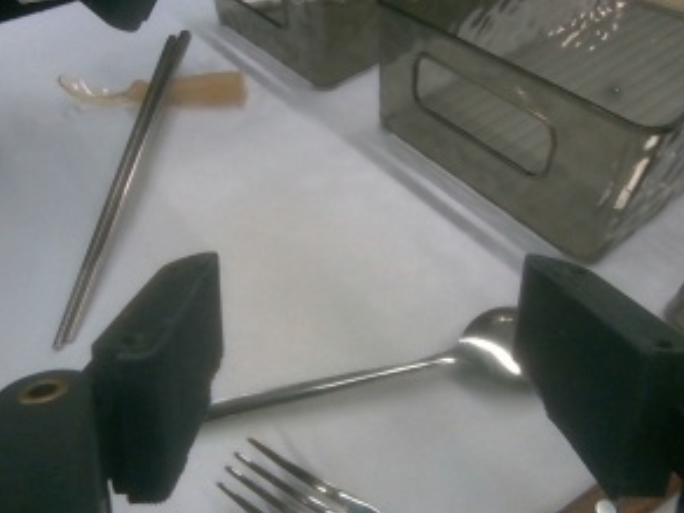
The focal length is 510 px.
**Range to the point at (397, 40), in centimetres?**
25.7 centimetres

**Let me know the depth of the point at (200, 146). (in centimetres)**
30.9 centimetres

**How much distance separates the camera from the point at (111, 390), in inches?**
2.5 inches

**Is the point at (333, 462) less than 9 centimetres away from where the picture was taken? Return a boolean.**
false

